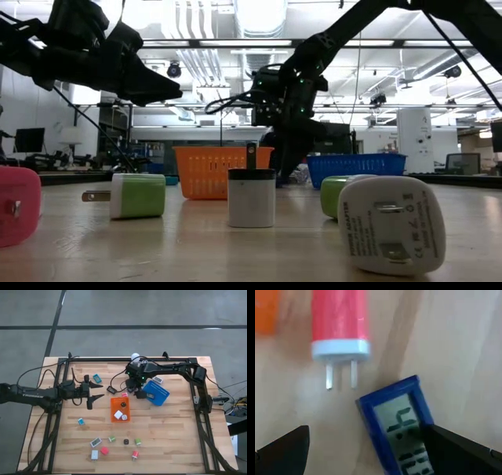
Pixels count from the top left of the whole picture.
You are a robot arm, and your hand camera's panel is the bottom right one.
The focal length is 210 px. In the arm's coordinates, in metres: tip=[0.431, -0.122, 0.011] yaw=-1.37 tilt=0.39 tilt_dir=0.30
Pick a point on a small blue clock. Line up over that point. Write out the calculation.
Small blue clock: at (409, 438)
Going straight down, the gripper lands at: (372, 434)
Error right in the image ≈ 0.021 m
Error up in the image ≈ -0.002 m
Image right, in the arm's axes = (cos(yaw), sin(yaw)) = (cos(-1.37), sin(-1.37)) = (0.199, -0.980)
Image up, in the arm's axes = (-sin(yaw), cos(yaw)) = (0.980, 0.199)
Move = error right × image right + error up × image up = 0.021 × (0.199, -0.980) + (-0.002) × (0.980, 0.199) = (0.002, -0.021) m
New position = tip + move = (0.431, -0.122) + (0.002, -0.021) = (0.433, -0.143) m
Length of the move = √(0.002² + (-0.021)²) = 0.021 m
Already lined up (within 0.02 m)? 0.021 ≥ 0.02, so no
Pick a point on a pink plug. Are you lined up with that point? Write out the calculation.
Pink plug: at (340, 326)
Going straight down, the gripper lands at: (372, 434)
Error right in the image ≈ -0.017 m
Error up in the image ≈ 0.056 m
Image right, in the arm's axes = (cos(yaw), sin(yaw)) = (cos(-1.37), sin(-1.37)) = (0.199, -0.980)
Image up, in the arm's axes = (-sin(yaw), cos(yaw)) = (0.980, 0.199)
Move = error right × image right + error up × image up = -0.017 × (0.199, -0.980) + 0.056 × (0.980, 0.199) = (0.051, 0.028) m
New position = tip + move = (0.431, -0.122) + (0.051, 0.028) = (0.482, -0.094) m
Length of the move = √(0.051² + 0.028²) = 0.058 m
Lined up (within 0.02 m)? 0.058 ≥ 0.02, so no
